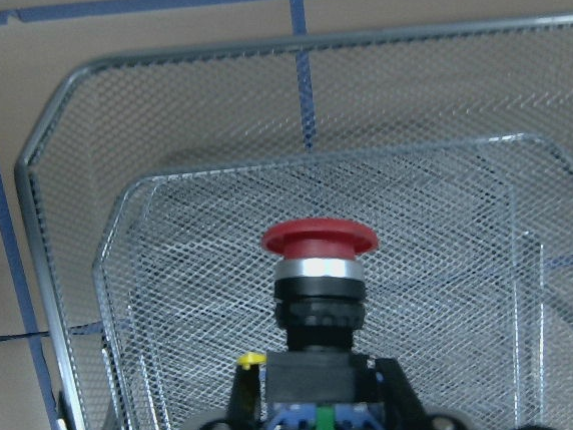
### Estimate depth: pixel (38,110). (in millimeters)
338 mm

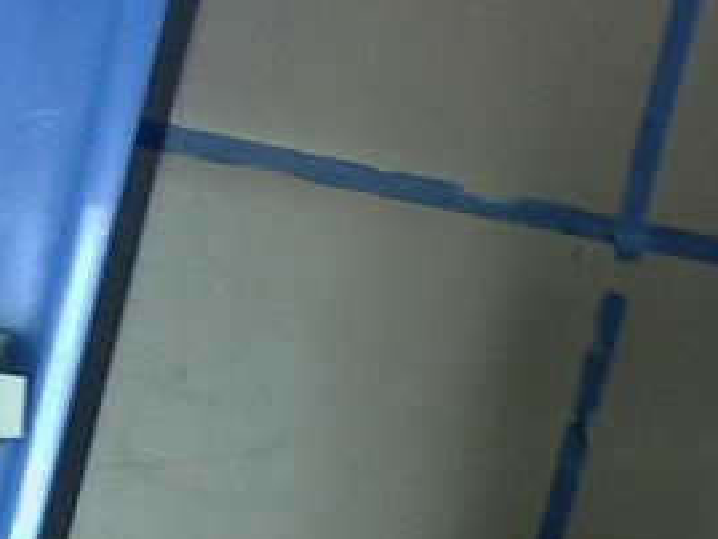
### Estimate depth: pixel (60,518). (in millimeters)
470 mm

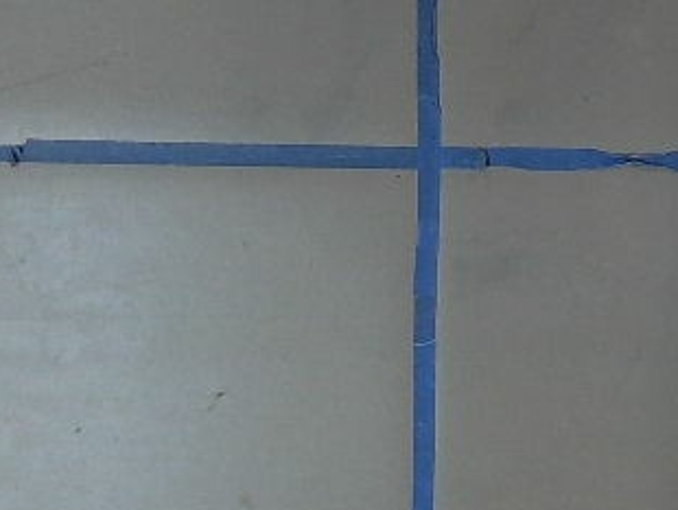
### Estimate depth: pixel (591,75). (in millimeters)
437 mm

